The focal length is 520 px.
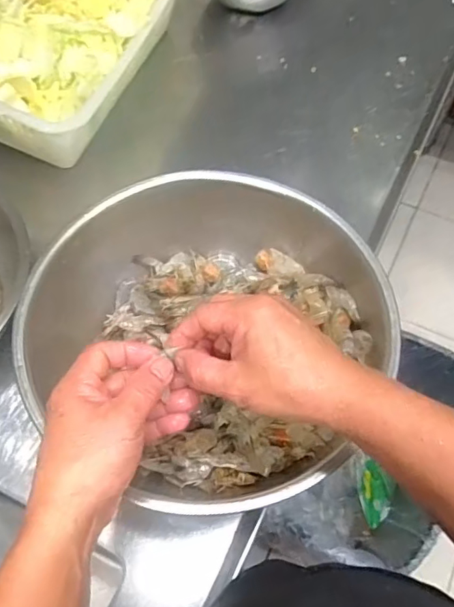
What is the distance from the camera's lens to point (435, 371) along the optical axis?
0.91 metres

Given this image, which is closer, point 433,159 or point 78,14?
point 78,14

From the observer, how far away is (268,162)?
0.71m

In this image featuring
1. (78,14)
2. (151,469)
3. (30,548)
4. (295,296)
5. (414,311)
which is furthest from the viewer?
(414,311)

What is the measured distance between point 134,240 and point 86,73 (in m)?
0.22

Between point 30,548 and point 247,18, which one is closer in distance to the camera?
point 30,548

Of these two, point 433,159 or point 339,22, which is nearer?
point 339,22

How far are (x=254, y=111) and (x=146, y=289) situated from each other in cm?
34.6

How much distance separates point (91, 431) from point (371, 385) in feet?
0.58

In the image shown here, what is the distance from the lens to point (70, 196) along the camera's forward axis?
2.328ft

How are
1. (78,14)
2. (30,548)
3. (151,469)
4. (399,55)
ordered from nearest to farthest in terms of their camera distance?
1. (30,548)
2. (151,469)
3. (78,14)
4. (399,55)

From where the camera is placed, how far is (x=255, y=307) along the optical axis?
13.25 inches

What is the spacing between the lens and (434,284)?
150.8 cm

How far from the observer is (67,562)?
0.965 ft

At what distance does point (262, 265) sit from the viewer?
1.901 ft

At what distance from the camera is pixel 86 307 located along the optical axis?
0.55 metres

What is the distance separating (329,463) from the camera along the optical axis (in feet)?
1.32

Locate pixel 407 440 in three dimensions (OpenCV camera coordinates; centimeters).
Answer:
(10.7, 8.1, 30.9)

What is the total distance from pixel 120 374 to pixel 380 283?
0.25 metres

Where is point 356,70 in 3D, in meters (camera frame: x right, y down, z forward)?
(0.186, -0.332, 0.788)

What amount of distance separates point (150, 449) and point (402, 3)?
0.80m

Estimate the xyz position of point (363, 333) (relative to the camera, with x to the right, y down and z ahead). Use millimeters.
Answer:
(125, 28, 483)

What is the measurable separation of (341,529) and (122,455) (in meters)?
0.88
